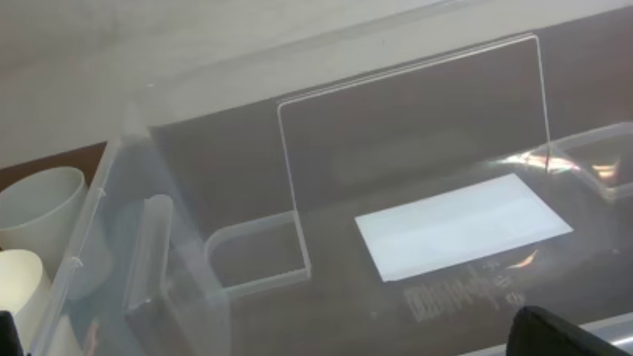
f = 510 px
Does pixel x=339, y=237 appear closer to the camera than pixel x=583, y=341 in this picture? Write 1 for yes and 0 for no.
0
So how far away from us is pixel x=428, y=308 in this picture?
Approx. 30.8cm
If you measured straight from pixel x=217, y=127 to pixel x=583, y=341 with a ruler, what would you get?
Approx. 30.4cm
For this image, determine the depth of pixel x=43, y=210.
Approx. 37.7cm
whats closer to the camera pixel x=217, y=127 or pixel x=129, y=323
Pixel x=129, y=323
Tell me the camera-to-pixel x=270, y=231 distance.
Approx. 39.8cm
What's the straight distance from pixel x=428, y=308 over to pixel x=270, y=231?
Approx. 14.0cm
